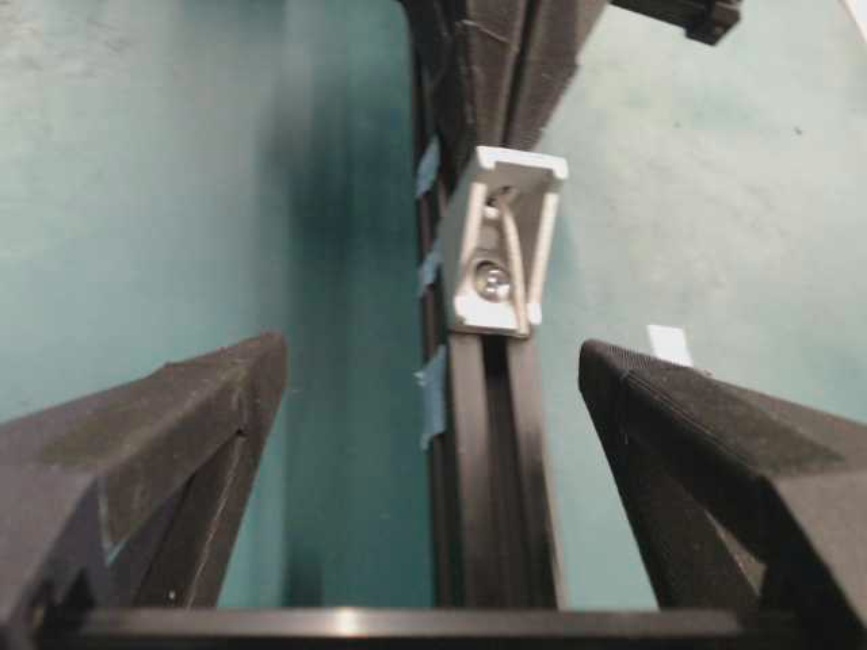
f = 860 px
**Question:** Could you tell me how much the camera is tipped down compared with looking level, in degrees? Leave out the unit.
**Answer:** 53

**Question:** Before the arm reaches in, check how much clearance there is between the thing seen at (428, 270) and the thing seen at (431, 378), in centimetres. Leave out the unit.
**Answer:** 2.0

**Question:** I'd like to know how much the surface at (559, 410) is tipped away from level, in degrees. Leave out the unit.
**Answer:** 0

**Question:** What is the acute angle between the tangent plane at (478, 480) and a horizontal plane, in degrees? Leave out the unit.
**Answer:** 2

